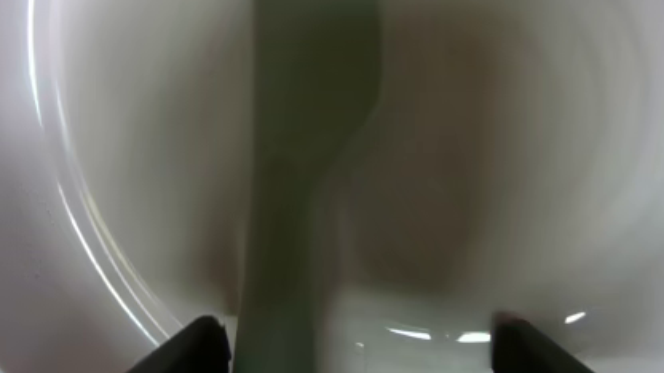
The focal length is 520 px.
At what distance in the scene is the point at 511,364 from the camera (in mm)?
85

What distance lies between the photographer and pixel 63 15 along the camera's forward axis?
9.4cm

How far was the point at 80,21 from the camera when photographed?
3.70 inches

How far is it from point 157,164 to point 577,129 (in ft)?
0.251

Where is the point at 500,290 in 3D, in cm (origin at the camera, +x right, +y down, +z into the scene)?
(3.1, 1.9, 9.6)

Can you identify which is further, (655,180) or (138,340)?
(138,340)

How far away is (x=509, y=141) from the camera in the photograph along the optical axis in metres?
0.088

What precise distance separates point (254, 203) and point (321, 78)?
27 millimetres

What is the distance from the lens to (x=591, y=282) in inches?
3.58

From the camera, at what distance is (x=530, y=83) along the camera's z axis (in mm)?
84

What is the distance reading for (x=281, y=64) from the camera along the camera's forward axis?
0.092m

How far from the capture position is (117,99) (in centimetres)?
9.8

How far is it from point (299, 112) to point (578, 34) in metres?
0.049

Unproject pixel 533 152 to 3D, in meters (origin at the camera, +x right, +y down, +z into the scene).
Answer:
(0.035, -0.006, 0.087)

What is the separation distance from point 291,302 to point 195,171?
3.1cm

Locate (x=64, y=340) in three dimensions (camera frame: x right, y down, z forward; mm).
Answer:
(-51, 29, 102)

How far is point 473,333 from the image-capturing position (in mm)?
99

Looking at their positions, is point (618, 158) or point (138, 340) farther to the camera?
point (138, 340)

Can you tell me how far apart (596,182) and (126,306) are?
0.297 ft

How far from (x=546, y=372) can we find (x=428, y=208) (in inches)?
1.32
